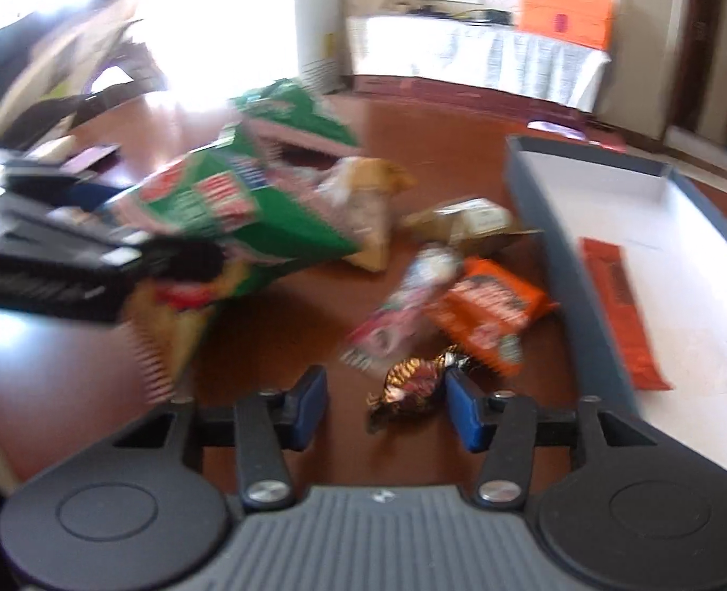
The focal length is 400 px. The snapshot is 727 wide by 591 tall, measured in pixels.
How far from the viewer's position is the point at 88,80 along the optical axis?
80.8 cm

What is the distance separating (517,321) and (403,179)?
0.431 ft

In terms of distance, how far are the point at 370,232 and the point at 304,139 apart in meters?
0.154

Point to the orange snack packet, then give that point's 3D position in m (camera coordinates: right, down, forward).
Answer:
(491, 304), at (0.060, 0.004, 0.180)

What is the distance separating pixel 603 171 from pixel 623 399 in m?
0.267

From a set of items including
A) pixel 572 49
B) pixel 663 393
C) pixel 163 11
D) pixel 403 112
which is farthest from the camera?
pixel 163 11

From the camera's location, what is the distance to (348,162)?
0.247 metres

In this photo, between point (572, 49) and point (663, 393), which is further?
point (572, 49)

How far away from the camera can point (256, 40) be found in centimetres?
167.1

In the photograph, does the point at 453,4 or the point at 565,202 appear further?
the point at 453,4

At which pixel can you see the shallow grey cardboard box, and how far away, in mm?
[548,203], 212 mm

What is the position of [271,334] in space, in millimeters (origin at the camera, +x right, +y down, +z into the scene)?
(-47, 20, 202)

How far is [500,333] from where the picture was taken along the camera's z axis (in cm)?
17.0

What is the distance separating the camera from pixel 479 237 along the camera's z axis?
222 mm

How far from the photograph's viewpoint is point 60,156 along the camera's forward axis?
1.372 ft

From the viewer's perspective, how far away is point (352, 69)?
2.165 metres

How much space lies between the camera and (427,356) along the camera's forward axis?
0.189 meters

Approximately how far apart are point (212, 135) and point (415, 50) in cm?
160.7

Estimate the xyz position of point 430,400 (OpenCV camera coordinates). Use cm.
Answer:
(2.8, 4.4, 16.1)
